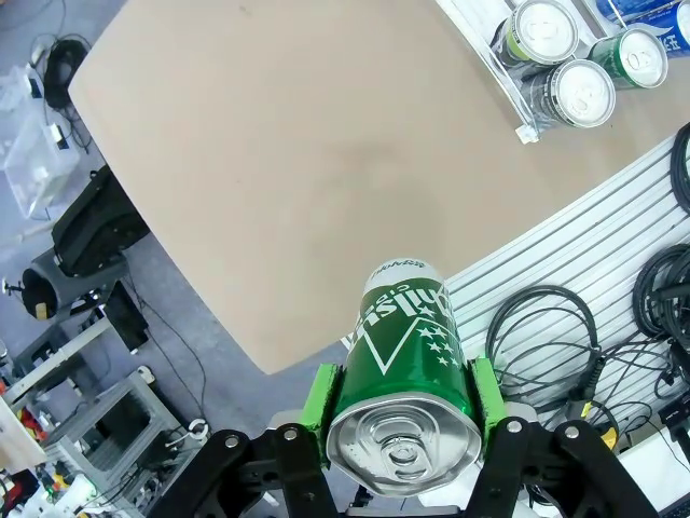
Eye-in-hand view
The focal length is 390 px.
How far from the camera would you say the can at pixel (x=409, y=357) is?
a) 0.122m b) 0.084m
a) 0.122m
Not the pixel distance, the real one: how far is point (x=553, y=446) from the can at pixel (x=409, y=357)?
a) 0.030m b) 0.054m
b) 0.054m
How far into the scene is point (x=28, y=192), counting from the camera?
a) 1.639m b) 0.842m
a) 1.639m
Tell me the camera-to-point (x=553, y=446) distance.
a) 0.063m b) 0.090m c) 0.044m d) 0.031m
b) 0.090m
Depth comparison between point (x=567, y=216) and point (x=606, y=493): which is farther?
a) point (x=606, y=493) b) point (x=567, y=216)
b) point (x=567, y=216)
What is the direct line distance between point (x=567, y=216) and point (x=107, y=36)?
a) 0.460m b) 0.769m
b) 0.769m
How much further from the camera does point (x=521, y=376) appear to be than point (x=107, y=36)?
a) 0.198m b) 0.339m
a) 0.198m
